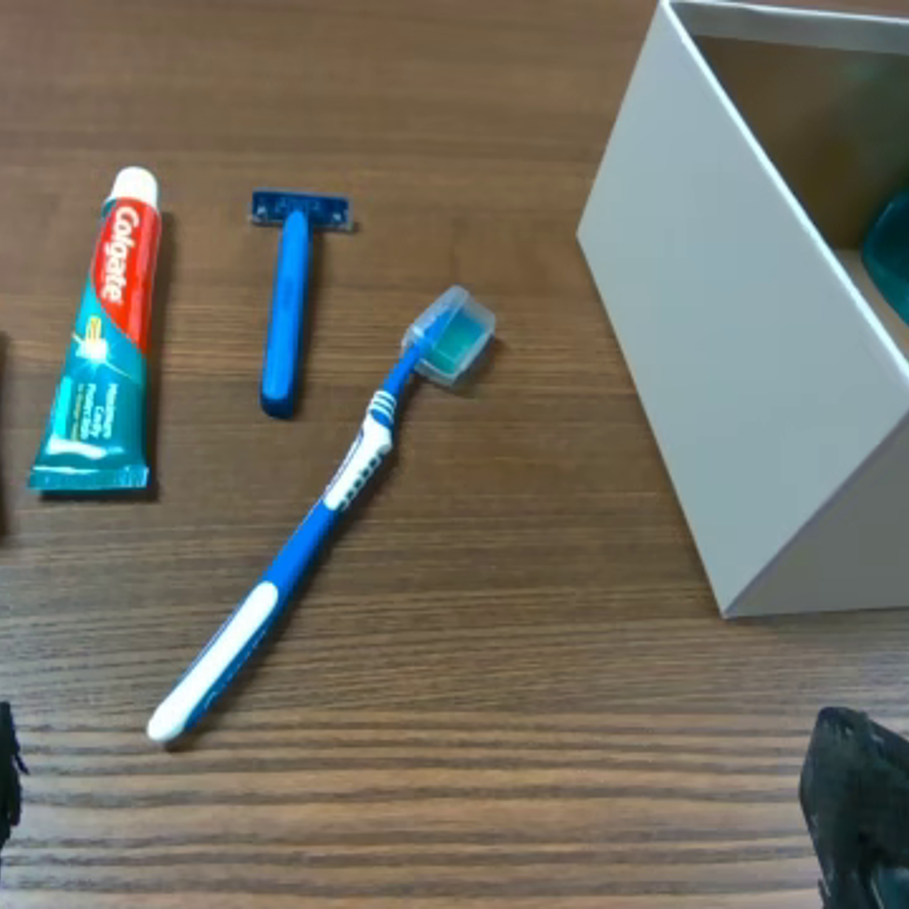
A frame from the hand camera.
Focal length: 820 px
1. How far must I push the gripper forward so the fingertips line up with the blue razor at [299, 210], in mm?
about 261 mm
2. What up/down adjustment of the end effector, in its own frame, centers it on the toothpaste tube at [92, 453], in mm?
down: 35 mm
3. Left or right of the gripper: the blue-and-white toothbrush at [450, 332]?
right
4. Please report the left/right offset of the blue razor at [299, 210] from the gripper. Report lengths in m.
left: 0.047 m
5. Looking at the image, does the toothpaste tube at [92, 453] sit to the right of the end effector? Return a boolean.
false
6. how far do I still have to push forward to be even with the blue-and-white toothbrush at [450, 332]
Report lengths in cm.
about 21.9 cm
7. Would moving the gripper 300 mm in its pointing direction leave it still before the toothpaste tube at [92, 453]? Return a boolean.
false
